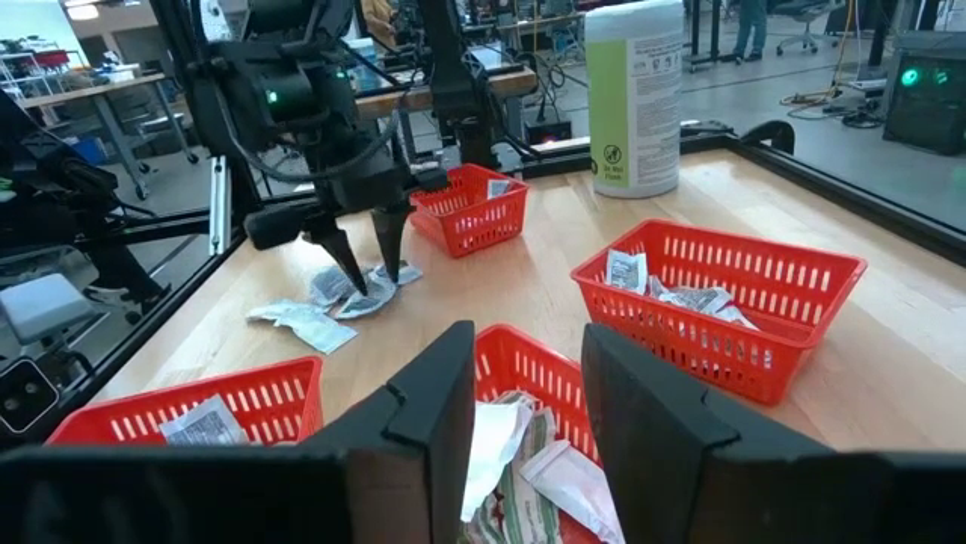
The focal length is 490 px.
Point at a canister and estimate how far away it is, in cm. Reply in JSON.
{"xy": [634, 98], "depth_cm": 54.6}
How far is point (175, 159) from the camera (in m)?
3.989
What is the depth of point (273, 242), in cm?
40.1
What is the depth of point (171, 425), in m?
0.278
